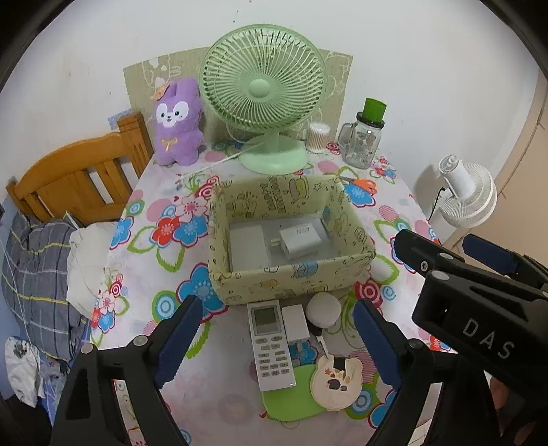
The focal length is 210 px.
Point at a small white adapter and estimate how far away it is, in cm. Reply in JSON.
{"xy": [295, 323], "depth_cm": 24.6}
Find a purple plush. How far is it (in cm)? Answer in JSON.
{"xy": [176, 124], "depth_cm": 39.5}
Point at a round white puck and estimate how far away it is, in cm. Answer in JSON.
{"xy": [324, 309], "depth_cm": 27.1}
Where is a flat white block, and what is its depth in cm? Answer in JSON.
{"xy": [248, 249], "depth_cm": 30.2}
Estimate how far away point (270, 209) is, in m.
0.345
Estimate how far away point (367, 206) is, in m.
0.422
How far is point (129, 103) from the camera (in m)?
0.381
